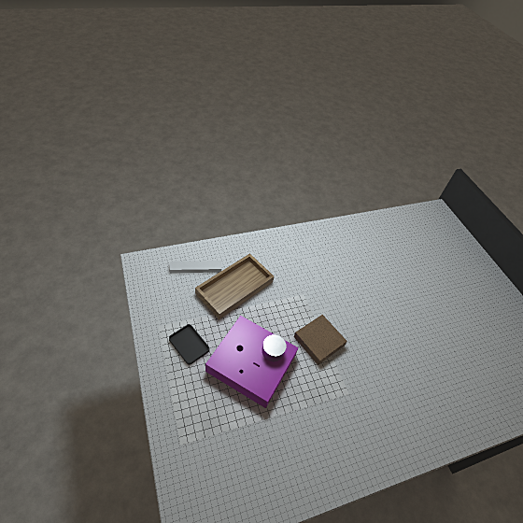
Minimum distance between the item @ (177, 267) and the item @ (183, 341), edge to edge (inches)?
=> ~6.7 inches
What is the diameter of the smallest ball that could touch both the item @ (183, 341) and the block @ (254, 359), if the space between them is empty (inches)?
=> ~0.8 inches
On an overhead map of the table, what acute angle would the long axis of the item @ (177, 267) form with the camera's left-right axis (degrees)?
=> ~6°
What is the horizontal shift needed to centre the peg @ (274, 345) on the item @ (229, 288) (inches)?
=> ~9.0 inches
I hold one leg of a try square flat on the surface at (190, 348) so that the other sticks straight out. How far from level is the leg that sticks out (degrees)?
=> ~90°
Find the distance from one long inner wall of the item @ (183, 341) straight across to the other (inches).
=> ~2.4 inches
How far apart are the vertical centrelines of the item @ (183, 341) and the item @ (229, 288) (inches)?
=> ~8.2 inches
